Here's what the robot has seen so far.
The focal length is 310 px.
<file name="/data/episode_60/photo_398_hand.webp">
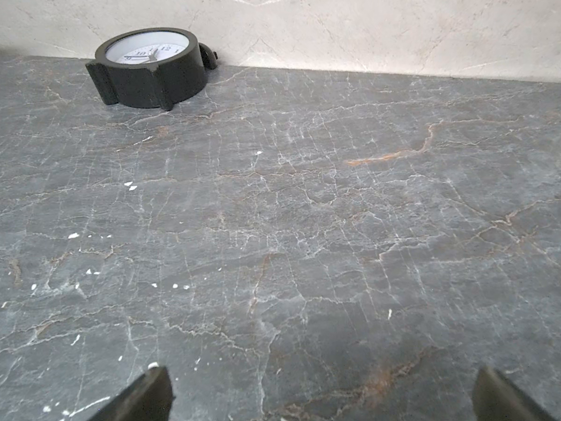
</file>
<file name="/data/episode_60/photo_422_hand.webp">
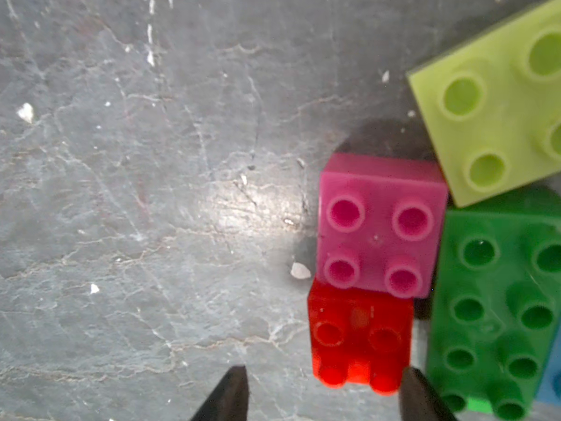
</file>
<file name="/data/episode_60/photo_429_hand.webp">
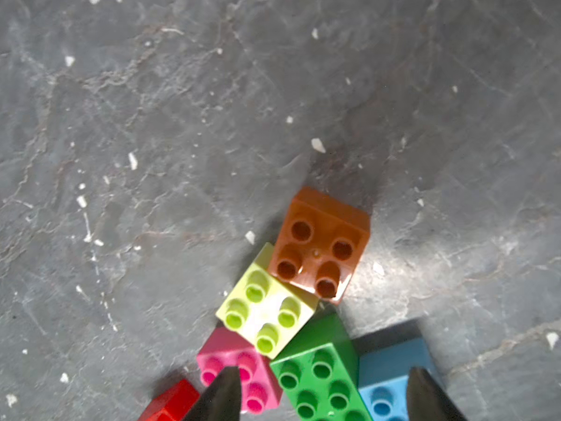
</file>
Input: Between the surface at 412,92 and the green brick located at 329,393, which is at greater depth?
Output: the green brick located at 329,393
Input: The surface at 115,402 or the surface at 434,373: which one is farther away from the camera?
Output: the surface at 115,402
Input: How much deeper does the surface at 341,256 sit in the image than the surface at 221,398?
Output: 0.036 m
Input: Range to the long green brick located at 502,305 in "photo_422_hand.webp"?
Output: 0.074 m
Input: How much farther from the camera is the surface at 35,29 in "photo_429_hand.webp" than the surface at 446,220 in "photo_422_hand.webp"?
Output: 0.075 m
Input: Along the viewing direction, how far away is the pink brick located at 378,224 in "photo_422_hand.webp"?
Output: 0.078 m
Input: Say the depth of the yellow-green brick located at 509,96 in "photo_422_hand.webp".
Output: 0.058 m
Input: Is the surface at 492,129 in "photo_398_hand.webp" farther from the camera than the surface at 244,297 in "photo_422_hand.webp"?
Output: yes
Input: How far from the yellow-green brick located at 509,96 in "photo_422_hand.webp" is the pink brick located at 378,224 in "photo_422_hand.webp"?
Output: 0.039 m
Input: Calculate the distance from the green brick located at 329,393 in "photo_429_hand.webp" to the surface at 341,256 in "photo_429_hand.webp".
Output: 0.062 m
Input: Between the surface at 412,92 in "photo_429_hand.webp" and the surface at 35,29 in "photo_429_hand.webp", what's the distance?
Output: 0.157 m
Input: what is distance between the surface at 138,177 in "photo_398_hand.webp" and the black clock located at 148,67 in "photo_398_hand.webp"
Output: 0.110 m
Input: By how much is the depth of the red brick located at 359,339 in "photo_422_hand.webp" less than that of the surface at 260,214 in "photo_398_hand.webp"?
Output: 0.152 m
